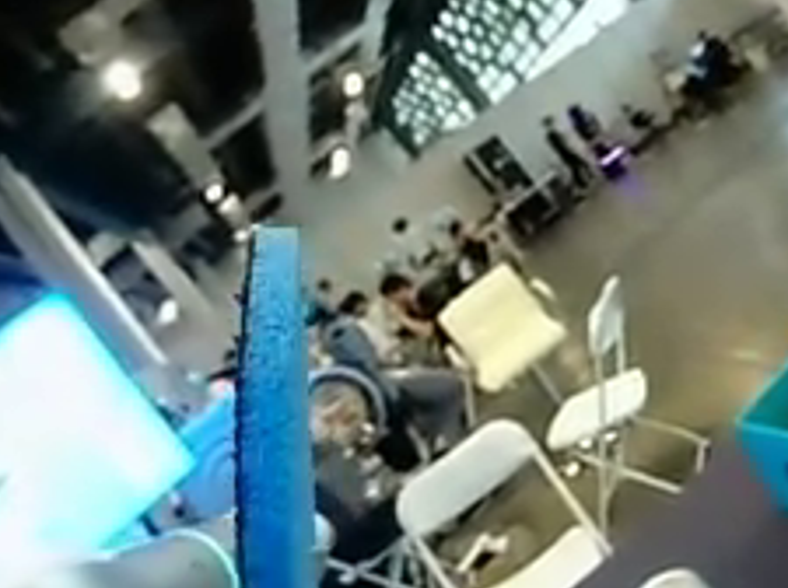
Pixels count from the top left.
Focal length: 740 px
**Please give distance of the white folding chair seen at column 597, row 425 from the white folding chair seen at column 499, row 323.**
Estimated: 1088 mm.

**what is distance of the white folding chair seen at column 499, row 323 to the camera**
3353 mm or so.

